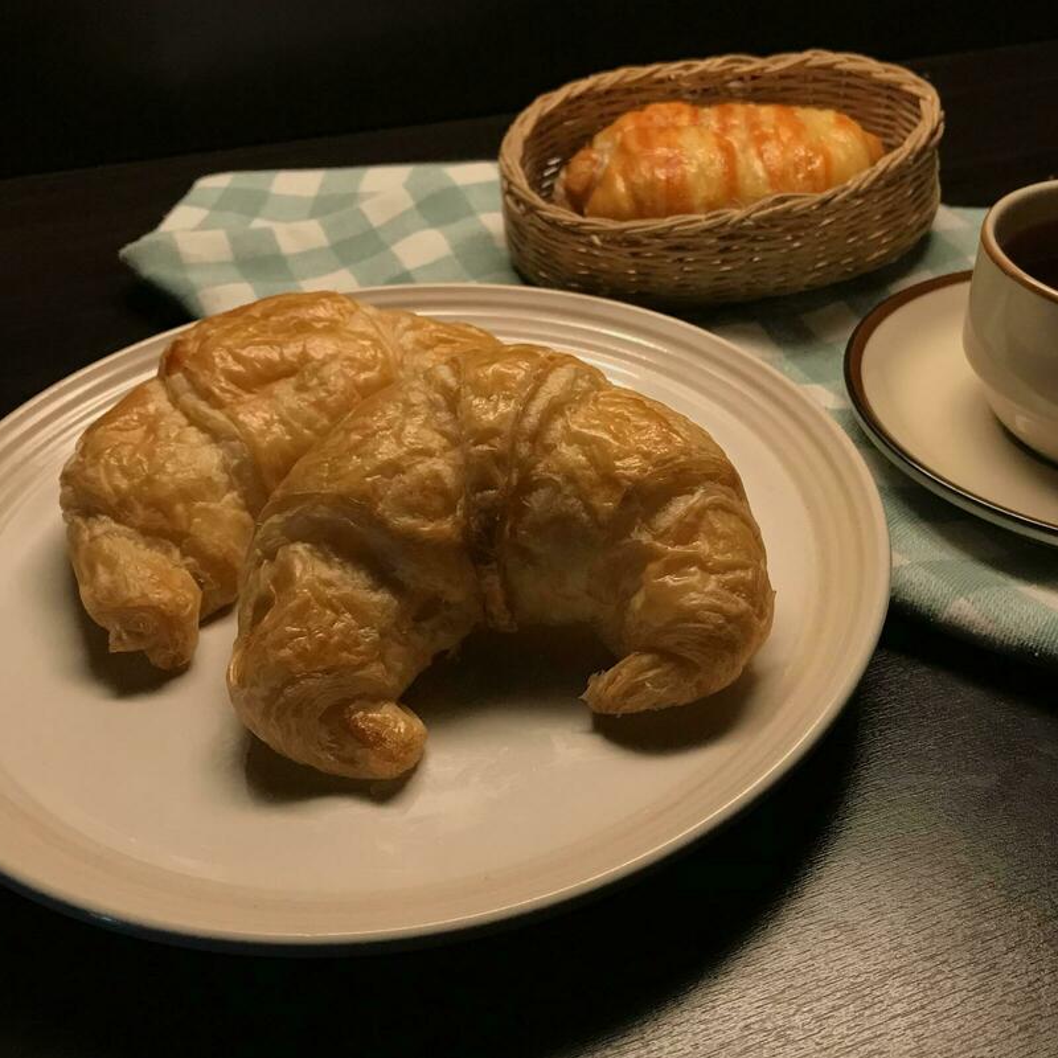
**Question:** Tell me how wide the croissant seen at (492, 554) is.
**Answer:** 12.9 cm.

**Question:** how long is the wicker basket actually, not in the image
**Answer:** 15.5 cm.

**Question:** What is the distance between the camera and the croissant seen at (492, 554)?
**Answer:** 44.8 cm.

